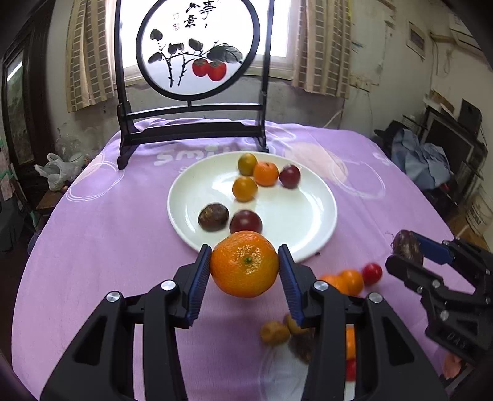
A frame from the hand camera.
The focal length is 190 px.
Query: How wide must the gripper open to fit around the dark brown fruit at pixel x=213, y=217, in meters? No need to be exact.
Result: Approximately 0.04m
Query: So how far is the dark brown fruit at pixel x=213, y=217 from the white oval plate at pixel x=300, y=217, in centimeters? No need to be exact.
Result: Approximately 13cm
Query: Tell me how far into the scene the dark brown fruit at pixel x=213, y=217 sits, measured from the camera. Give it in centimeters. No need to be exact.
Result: Approximately 24cm
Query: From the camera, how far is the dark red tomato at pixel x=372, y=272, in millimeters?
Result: Approximately 192mm
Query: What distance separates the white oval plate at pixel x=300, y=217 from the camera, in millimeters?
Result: Approximately 283mm
